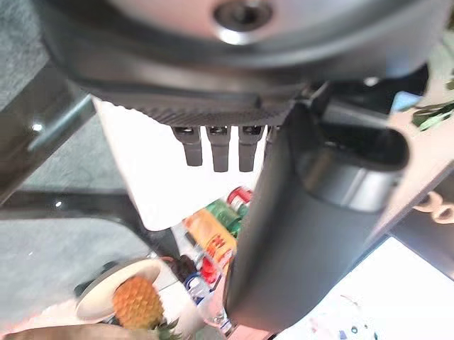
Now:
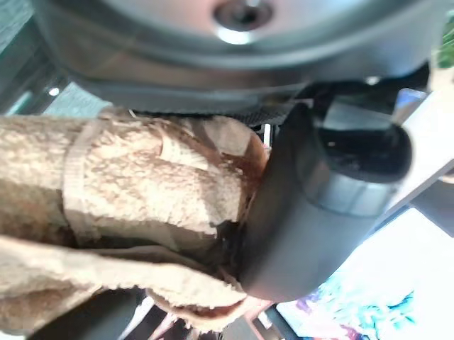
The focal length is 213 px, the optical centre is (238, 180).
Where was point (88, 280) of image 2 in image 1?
out of view
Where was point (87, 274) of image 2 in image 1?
out of view
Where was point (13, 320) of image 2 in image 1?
out of view
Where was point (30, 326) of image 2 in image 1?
out of view
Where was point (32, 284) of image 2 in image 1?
out of view
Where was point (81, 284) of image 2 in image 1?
out of view
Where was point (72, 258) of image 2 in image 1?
out of view
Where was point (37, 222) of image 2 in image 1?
out of view
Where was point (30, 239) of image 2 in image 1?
out of view
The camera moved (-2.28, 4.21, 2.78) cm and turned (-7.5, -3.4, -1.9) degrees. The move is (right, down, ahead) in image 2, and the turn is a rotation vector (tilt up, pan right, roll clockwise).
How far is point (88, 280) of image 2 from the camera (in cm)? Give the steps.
Same point in image 1: out of view, so can't triangulate
Depth ~ 8.1 cm
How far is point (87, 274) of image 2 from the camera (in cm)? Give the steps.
Same point in image 1: out of view, so can't triangulate
Depth ~ 7.9 cm
